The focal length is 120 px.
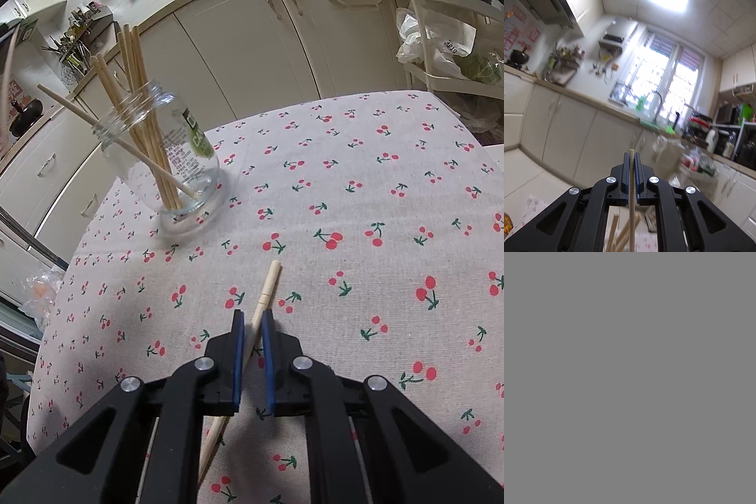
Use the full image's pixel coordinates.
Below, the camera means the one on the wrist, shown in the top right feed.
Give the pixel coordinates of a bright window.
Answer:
(669,81)

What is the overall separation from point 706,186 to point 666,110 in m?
1.12

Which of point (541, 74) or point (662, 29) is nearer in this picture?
point (541, 74)

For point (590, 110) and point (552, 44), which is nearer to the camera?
point (590, 110)

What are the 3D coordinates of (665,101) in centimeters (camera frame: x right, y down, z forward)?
(49.3, -34.6, 161.3)

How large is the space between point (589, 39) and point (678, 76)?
4.866 feet

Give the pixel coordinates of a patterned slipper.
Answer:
(504,223)

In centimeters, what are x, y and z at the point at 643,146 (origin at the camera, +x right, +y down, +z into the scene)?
(10.0, 16.0, 90.1)

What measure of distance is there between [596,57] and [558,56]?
554 millimetres

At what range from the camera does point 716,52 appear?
132.2cm

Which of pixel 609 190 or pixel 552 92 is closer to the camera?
pixel 609 190

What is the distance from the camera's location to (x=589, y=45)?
1.40 meters

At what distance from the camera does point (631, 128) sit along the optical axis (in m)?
0.90

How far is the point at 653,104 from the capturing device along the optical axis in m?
1.57

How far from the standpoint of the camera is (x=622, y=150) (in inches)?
35.64

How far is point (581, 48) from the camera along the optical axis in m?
1.32

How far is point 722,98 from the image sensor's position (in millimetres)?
1440

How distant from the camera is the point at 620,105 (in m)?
1.47

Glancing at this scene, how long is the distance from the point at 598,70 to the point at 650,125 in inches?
41.75
